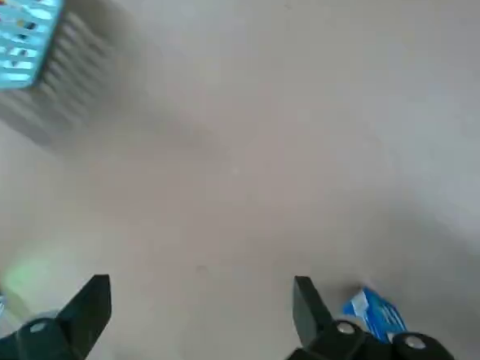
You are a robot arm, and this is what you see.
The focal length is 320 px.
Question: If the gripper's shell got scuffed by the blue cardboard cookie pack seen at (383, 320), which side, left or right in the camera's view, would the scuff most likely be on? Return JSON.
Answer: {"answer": "right"}

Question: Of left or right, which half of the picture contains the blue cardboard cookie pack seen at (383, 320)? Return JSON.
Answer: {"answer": "right"}

